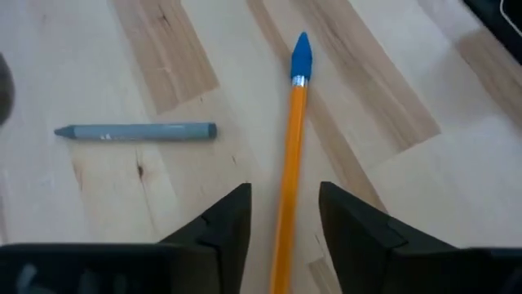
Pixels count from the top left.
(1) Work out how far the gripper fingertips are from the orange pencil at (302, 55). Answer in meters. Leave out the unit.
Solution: 0.075
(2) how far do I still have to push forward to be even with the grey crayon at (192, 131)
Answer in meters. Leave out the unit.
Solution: 0.031
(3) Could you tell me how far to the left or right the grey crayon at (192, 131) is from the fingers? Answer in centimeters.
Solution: left: 4.5
